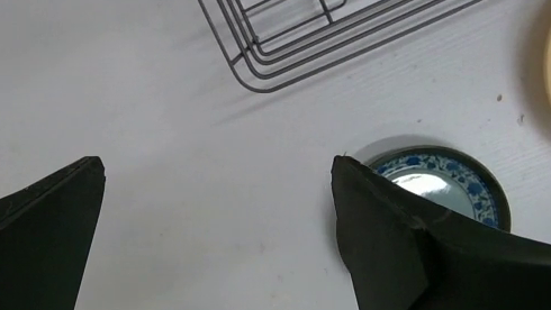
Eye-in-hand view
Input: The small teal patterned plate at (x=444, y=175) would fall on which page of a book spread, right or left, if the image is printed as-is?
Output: right
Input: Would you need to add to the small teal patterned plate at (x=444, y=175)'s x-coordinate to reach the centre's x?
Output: no
